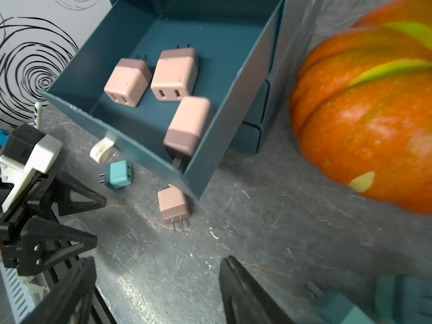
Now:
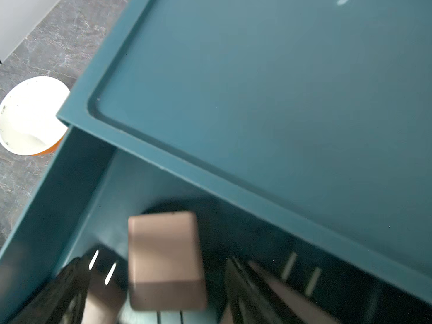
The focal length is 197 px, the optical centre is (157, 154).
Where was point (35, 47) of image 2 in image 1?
hidden
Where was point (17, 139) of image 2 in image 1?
hidden
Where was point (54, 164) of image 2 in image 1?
[106, 17]
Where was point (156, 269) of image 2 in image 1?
[143, 63]
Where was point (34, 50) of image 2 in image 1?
hidden
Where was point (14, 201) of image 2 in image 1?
[84, 133]
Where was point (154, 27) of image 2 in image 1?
out of view
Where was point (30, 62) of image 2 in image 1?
hidden
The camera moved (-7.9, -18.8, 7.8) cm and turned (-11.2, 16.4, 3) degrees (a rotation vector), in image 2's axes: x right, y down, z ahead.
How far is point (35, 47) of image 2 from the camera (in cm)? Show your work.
Same point in image 1: hidden, so can't triangulate
Estimated depth ≈ 39.5 cm
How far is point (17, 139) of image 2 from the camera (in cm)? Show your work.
Same point in image 1: hidden, so can't triangulate
Estimated depth ≈ 29.8 cm
